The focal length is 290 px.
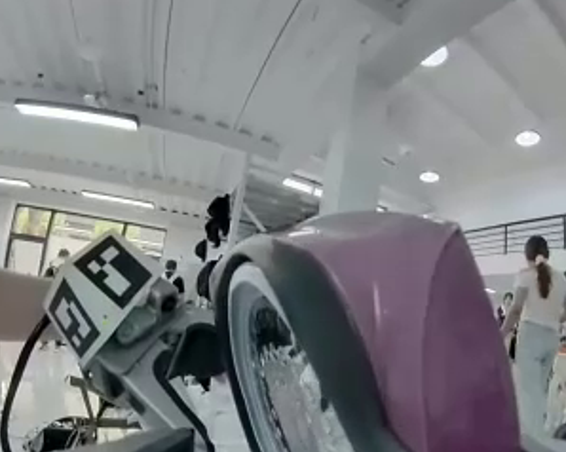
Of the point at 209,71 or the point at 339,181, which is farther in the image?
the point at 209,71

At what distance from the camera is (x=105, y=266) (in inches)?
8.43

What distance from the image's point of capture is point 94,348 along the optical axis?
0.181 meters

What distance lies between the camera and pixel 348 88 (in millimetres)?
1677

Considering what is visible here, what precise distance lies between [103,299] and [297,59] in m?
2.224

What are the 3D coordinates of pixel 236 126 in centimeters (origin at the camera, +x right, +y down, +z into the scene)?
(-48.3, -101.5, 299.8)

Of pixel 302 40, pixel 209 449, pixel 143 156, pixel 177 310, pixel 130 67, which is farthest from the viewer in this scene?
pixel 143 156

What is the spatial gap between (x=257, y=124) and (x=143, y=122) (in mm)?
1105

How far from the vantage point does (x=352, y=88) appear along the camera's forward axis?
1.629 metres

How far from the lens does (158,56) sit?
214.6cm

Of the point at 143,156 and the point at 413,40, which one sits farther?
the point at 143,156

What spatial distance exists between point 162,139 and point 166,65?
1.311m

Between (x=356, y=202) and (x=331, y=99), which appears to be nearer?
(x=356, y=202)

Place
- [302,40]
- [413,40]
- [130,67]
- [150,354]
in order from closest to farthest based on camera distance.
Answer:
1. [150,354]
2. [413,40]
3. [302,40]
4. [130,67]

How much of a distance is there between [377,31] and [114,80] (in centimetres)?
216.4

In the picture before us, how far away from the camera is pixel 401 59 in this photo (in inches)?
58.57

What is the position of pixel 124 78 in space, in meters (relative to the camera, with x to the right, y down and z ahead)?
(-1.389, -1.308, 2.400)

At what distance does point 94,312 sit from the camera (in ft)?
0.608

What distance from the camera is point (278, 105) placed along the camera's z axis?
2572 mm

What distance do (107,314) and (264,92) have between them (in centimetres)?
254.0

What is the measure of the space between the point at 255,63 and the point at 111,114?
4.126ft

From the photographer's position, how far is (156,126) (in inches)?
111.51

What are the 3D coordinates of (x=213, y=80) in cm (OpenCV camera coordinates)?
(-59.0, -120.3, 238.1)
